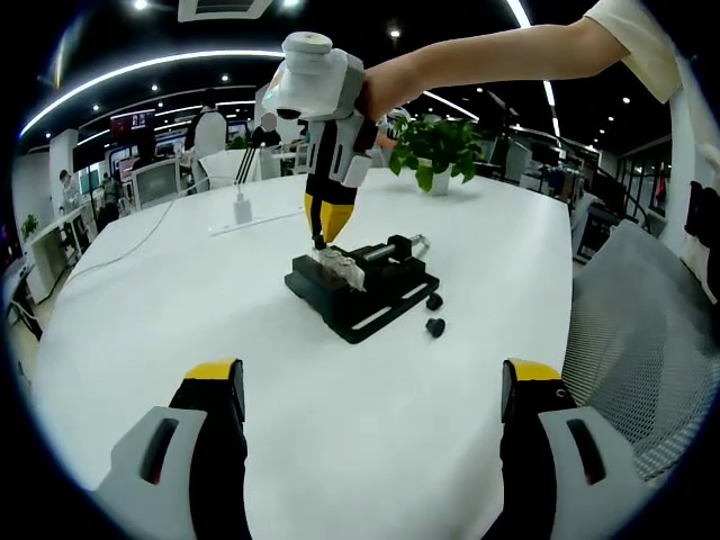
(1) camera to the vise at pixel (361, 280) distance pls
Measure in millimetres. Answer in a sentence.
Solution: In camera coordinates, the vise at pixel (361, 280) has a depth of 230 millimetres.
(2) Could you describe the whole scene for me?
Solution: A white table in a busy open office holds a black vise-like fixture, two small dark knob-like pieces and a leafy green plant in a white pot. Someone reaches in from the right, holding a white and black device with a yellow tip over the fixture. Gripper fingers with yellow tips show at the bottom, and people and desks fill the background.
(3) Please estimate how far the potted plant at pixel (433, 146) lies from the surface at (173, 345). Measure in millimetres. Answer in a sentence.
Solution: From the potted plant at pixel (433, 146) to the surface at (173, 345) it is 817 millimetres.
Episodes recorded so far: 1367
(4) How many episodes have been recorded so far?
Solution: 1367 episodes
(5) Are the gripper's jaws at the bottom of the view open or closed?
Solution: The gripper is open.
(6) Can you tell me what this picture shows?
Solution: A hand holds a white and black handheld device with a yellow tip over a black vise-like fixture on a white table in an office.
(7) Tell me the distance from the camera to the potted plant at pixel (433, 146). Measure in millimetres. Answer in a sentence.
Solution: Relative to the camera, the potted plant at pixel (433, 146) sits at a depth of 701 millimetres.
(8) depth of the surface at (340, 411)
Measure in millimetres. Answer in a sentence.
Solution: In this image, the depth of the surface at (340, 411) is roughly 145 millimetres.
